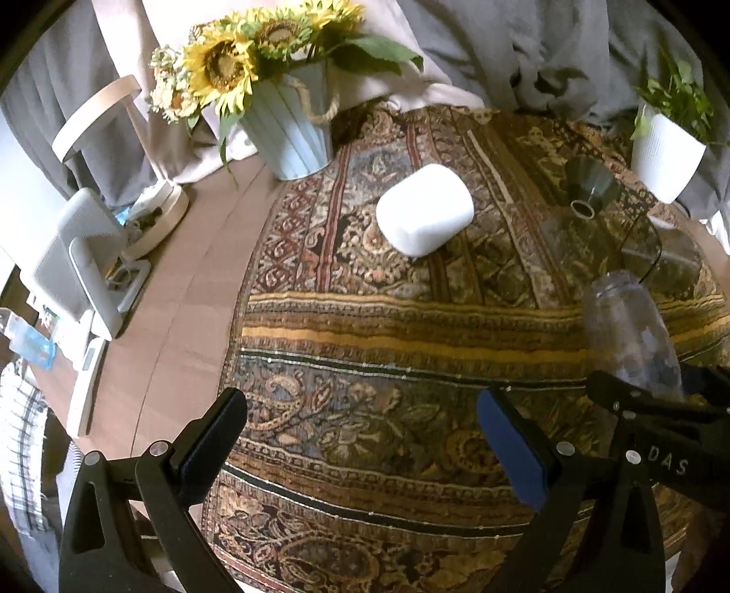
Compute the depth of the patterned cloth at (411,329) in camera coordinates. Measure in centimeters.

21.2 centimeters

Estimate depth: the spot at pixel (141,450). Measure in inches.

7.7 inches

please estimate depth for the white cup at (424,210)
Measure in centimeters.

20.7 centimeters

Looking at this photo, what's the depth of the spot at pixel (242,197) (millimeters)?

381 millimeters

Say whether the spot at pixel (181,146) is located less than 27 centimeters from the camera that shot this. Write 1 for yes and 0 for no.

0

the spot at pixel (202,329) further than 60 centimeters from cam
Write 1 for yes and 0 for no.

0

